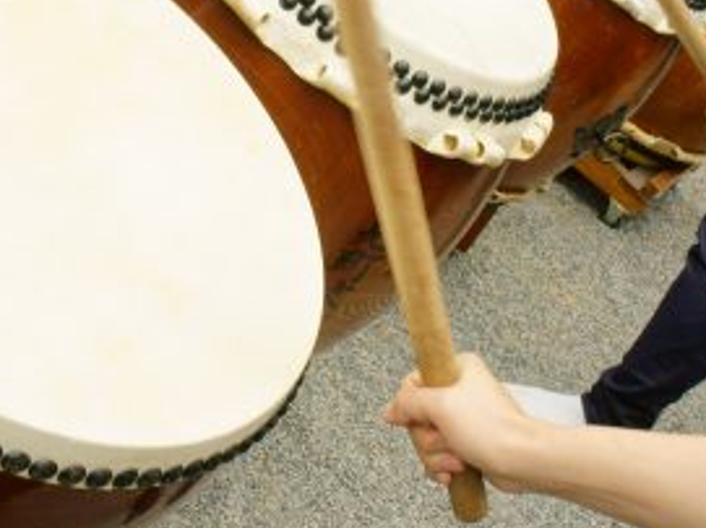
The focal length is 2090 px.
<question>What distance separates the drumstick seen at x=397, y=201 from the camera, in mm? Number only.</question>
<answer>1412</answer>
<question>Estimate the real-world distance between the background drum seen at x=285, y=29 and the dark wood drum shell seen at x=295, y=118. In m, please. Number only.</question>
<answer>0.077</answer>
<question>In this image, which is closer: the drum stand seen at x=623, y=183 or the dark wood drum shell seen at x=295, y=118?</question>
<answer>dark wood drum shell</answer>
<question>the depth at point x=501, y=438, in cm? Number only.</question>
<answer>148.3</answer>
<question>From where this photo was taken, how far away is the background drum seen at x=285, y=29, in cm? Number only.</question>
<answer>176.5</answer>
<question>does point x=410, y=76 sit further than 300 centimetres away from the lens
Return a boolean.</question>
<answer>false</answer>
